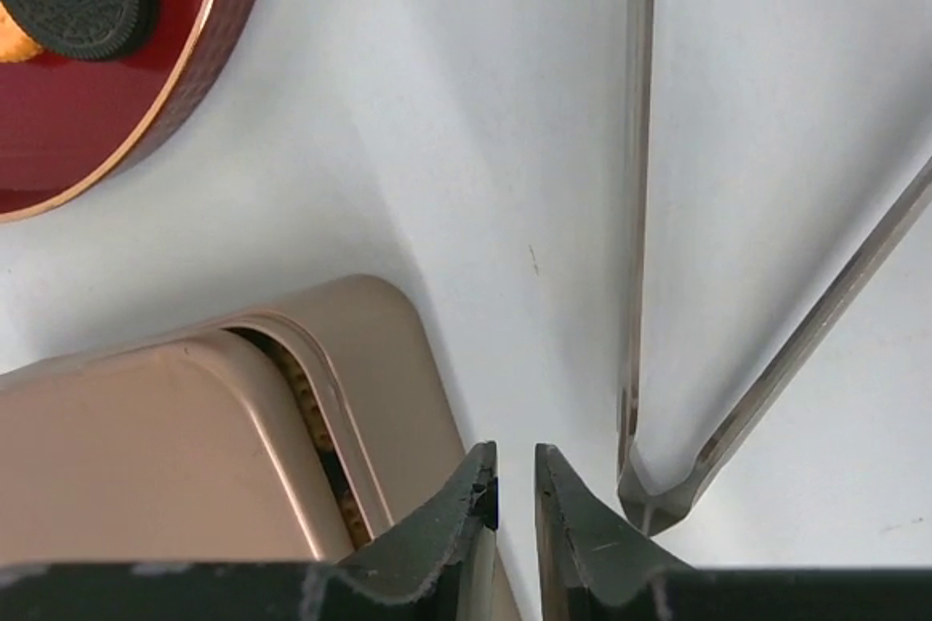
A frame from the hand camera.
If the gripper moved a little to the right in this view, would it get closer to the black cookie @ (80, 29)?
No
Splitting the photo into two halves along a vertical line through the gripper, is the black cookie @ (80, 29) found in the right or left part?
Left
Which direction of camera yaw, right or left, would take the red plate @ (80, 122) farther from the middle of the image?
Right
